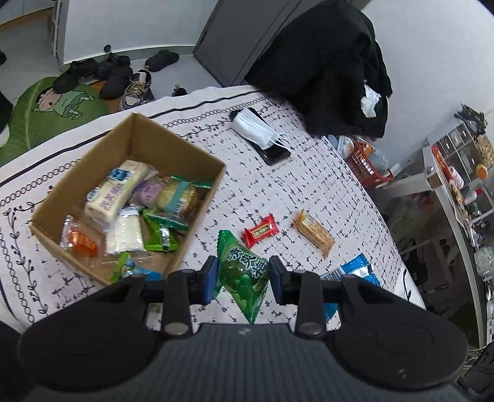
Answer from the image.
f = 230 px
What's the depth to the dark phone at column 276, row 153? 47.2 centimeters.
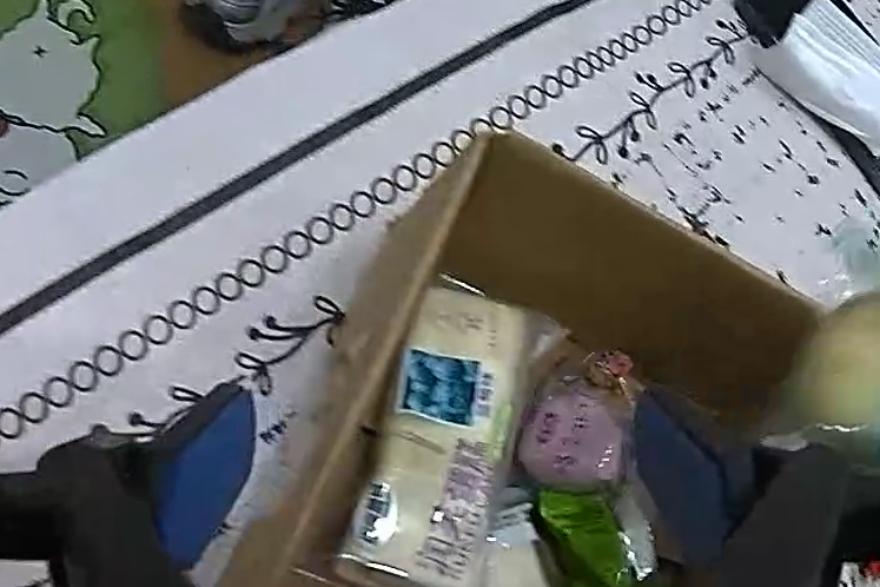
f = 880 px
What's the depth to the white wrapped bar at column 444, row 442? 26.4 centimeters.
